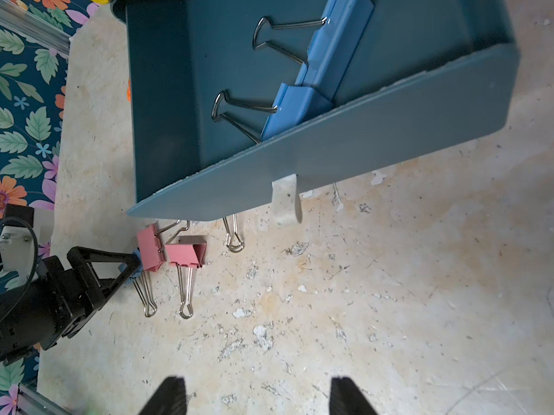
From this vantage point, how far off is the open drawer at column 320, row 164? Measure in cm. Roughly is fine. Format: JSON
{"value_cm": 15}
From this vantage point, how far off is pixel column 311, row 311? Measure in cm. Roughly is fine. Format: JSON
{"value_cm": 25}
From this vantage point, how far off is pixel column 293, row 52? Measure in cm. Roughly is fine. Format: JSON
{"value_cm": 18}
From this vantage point, how far off is pixel column 408, row 235? Measure in cm. Roughly is fine. Format: JSON
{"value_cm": 22}
From this vantage point, how far off is pixel column 289, row 372? Measure in cm. Roughly is fine. Format: JSON
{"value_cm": 25}
